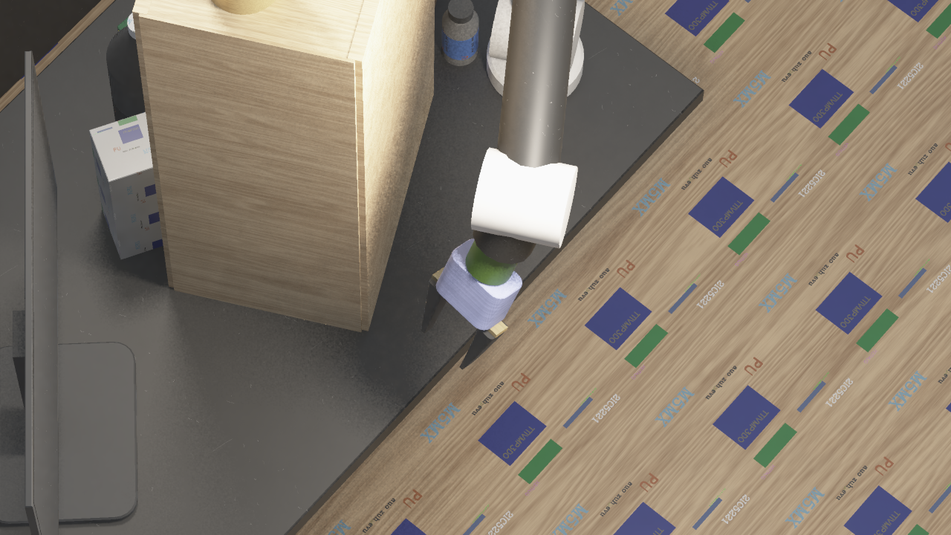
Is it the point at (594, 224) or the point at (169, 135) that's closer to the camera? The point at (169, 135).
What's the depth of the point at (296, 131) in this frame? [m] 4.03 m.
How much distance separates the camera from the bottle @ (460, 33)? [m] 4.54 m.
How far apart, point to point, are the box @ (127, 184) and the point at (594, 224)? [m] 1.03 m.
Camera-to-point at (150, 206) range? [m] 4.40 m.
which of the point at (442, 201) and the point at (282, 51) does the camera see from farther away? The point at (442, 201).
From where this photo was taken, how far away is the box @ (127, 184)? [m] 4.33 m.
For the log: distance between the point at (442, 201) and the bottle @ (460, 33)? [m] 0.20 m.
